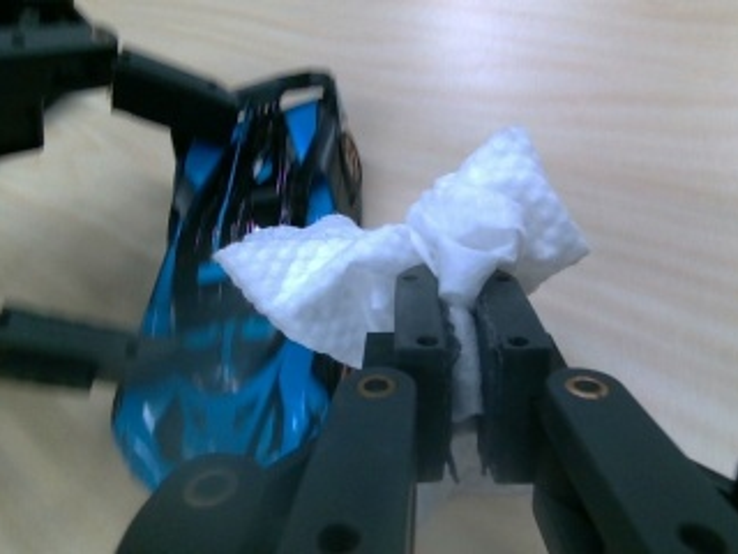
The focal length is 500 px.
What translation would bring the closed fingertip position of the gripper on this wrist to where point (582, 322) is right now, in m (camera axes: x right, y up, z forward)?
(0.043, -0.007, 0.028)

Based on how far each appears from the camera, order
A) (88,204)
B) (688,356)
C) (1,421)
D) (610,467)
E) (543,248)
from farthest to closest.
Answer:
1. (88,204)
2. (1,421)
3. (688,356)
4. (543,248)
5. (610,467)

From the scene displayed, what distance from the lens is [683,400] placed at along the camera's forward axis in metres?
0.12

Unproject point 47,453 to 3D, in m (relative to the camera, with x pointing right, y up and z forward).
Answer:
(-0.106, -0.059, 0.175)

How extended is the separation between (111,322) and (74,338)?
80 millimetres

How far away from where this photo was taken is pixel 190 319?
0.15 metres

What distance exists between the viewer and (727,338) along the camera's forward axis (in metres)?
0.12

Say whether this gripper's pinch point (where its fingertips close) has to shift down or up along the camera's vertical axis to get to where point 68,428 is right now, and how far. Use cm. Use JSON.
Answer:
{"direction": "down", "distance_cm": 4.5}

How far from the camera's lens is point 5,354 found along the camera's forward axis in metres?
0.12

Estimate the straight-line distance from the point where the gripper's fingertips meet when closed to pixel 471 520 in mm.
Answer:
56

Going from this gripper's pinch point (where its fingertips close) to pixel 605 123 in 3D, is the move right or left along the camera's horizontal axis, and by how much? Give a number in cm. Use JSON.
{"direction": "right", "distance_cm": 6.7}

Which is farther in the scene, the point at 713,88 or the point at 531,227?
the point at 713,88

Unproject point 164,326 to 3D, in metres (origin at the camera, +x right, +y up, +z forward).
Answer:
(-0.061, -0.015, 0.155)

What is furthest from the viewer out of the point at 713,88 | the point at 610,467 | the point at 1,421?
the point at 1,421

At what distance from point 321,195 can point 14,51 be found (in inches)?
3.71

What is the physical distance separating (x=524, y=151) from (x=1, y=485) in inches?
7.62

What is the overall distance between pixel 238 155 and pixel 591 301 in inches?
4.95

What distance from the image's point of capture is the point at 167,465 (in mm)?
127

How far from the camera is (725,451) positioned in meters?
0.11

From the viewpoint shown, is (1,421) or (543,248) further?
(1,421)

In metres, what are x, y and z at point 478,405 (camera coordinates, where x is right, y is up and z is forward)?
(0.016, -0.019, 0.072)

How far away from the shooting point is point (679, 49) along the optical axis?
18.1 cm

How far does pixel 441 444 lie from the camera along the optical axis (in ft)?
0.22

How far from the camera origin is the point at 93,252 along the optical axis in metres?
0.22

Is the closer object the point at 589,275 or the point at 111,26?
the point at 589,275
